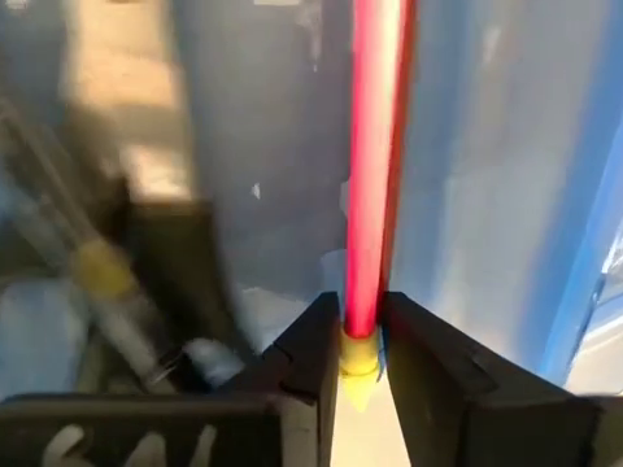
(1) In this image, which is closer: the surface at x=439, y=162 or the surface at x=196, y=149?
a. the surface at x=439, y=162 b. the surface at x=196, y=149
Solution: b
(2) Where along the depth axis is the surface at x=586, y=180, counting from the camera?
a. 6.7 centimetres b. 12.6 centimetres
Solution: b
(3) How far back from the lens is the surface at x=177, y=301?
a. 9.2 centimetres b. 18.9 centimetres
Solution: a
(4) Estimate depth: the surface at x=347, y=92.
a. 8.9 centimetres b. 2.2 centimetres c. 4.4 centimetres d. 1.1 centimetres
Solution: a
(5) Determine the distance from the surface at x=586, y=180 to the surface at x=109, y=239.
a. 13.1 centimetres b. 24.9 centimetres c. 6.9 centimetres d. 3.6 centimetres
Solution: a
(6) Kindly provide the distance between the surface at x=247, y=134 and the surface at x=347, y=92.
a. 6.9 centimetres b. 4.0 centimetres c. 2.3 centimetres d. 12.0 centimetres
Solution: c
(7) Tell me how far into the scene the surface at x=109, y=239 sits, measured from the camera.
a. 7.8 centimetres b. 4.5 centimetres
Solution: a
